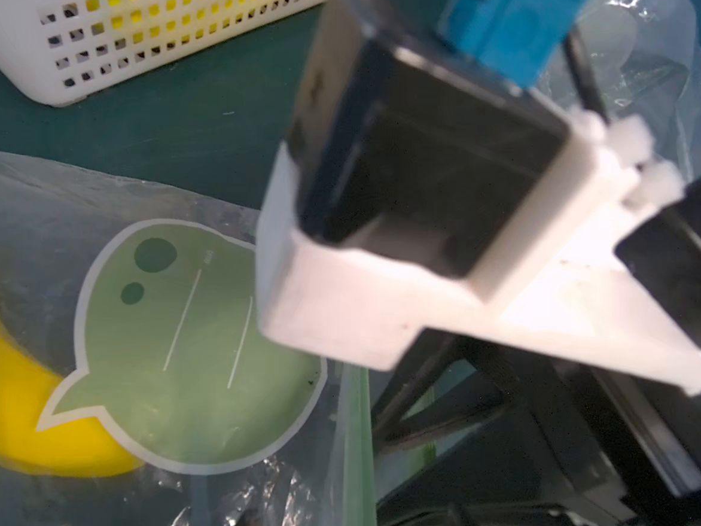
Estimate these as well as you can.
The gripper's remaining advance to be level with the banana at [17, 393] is 4.5 cm.
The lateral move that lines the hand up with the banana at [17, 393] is 11.9 cm to the left.
